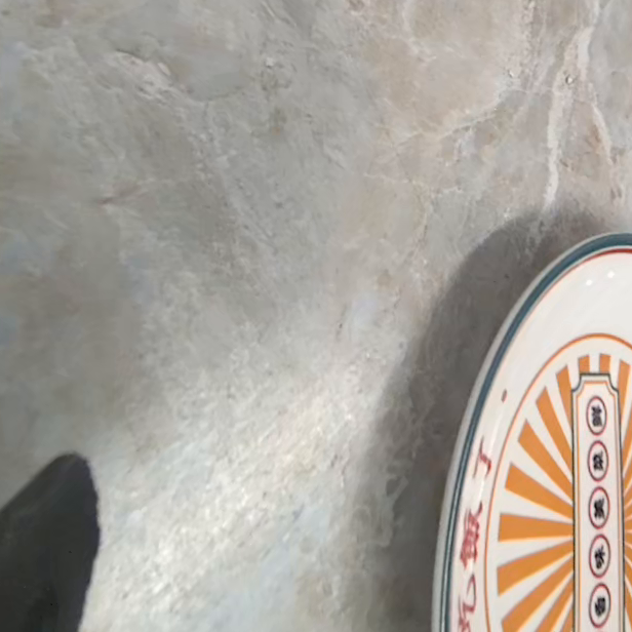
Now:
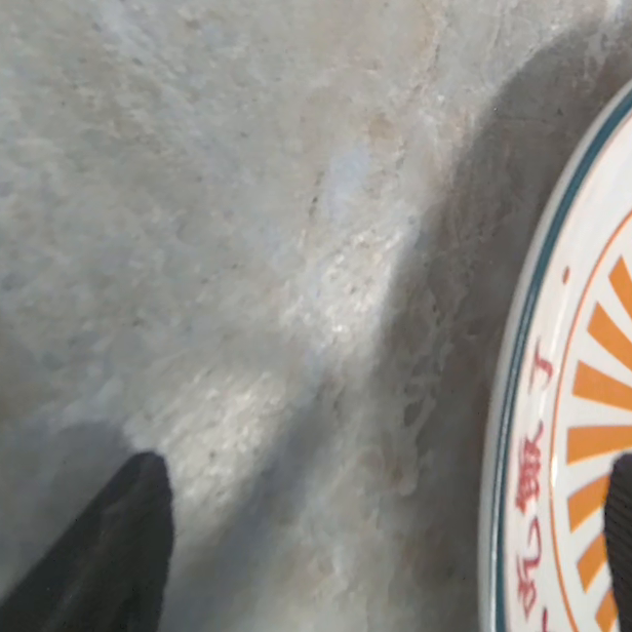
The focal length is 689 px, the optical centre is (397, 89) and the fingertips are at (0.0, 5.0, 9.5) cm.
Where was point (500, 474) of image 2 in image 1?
[450, 537]
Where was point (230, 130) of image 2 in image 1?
[294, 274]
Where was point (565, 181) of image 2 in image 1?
[506, 326]
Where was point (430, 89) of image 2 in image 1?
[419, 254]
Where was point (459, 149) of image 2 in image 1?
[435, 298]
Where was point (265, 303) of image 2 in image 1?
[304, 392]
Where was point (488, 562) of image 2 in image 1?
[439, 599]
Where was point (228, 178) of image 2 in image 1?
[290, 305]
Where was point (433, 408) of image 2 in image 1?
[406, 485]
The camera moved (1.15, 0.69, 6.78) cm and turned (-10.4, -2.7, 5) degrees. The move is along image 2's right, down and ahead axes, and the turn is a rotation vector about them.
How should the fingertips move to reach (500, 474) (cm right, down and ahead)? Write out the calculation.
Match in image 1: (450, 537)
Lens distortion: small, but non-square pixels can throw off triangulation
Depth by eye ≈ 11.2 cm
Right of the camera ≈ 1.7 cm
Down from the camera ≈ 5.9 cm
Offset = (right, down, depth) - fingertips = (1.7, 5.9, 11.2) - (0.0, 5.0, 9.5) = (1.7, 0.9, 1.7) cm
Between the fingers? maybe
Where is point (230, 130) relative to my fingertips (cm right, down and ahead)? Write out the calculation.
Match in image 1: (294, 274)
Lens distortion: small
Without the rotation = (294, 274) rotated by (10.4, 2.7, -5) degrees = (340, 151)
Parallax in x = 340 - 230 = 110 px
Pixels from centre = 340 - 397 = -57 px
Depth = (focal length × move right - pixels from centre × move ahead) / parallax = (689 × 1.15 - (-57) × 6.78) / 110 = (792.35 - (-386.46)) / 110 = 1178.81 / 110 = 10.7 cm
Right of the camera = (x - centre x) × depth / focal length = (230 - 397) × 10.7 / 689 = -2.6 cm
Down from the camera = (y - centre y) × depth / focal length = (130 - 89) × 10.7 / 689 = 0.6 cm
Offset = (right, down, depth) - fingertips = (-2.6, 0.6, 10.7) - (0.0, 5.0, 9.5) = (-2.6, -4.4, 1.2) cm
Between the fingers? no
